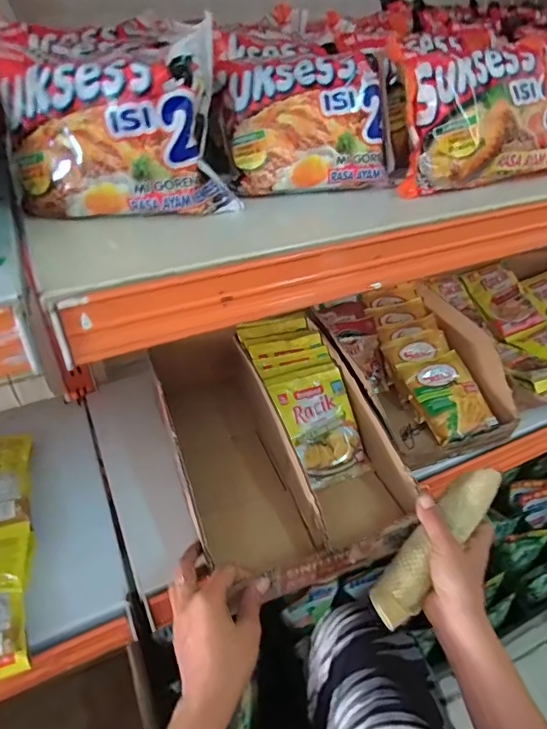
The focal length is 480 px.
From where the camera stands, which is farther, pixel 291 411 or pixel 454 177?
pixel 291 411

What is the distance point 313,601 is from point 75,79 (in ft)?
2.553

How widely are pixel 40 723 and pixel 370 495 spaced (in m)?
0.647

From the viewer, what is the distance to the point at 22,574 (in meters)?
0.468

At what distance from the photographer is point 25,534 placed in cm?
49.2

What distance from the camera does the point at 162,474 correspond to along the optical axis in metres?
0.578

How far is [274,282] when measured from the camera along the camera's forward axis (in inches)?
12.33

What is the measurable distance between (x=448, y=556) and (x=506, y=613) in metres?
0.469

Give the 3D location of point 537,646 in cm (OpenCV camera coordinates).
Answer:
(55.6, 59.4, 101.7)

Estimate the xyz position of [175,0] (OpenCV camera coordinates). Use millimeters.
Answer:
(-104, -386, 513)

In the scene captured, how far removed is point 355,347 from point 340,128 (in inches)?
16.06

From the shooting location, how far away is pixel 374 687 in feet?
1.639

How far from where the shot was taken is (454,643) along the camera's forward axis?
42.1 centimetres

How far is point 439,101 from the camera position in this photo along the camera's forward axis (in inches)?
14.23

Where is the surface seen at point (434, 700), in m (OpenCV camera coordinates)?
(0.170, 0.354, 0.509)

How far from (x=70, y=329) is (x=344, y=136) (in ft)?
0.808

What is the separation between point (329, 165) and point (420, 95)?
8.7 centimetres

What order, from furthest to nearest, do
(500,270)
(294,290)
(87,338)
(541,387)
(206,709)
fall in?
(500,270), (541,387), (206,709), (294,290), (87,338)

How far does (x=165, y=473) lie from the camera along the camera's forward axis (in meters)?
0.579

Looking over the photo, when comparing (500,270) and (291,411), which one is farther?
(500,270)

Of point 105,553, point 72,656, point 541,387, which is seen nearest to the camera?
point 72,656

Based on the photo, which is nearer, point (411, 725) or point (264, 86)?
point (264, 86)

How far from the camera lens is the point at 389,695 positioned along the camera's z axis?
492 millimetres
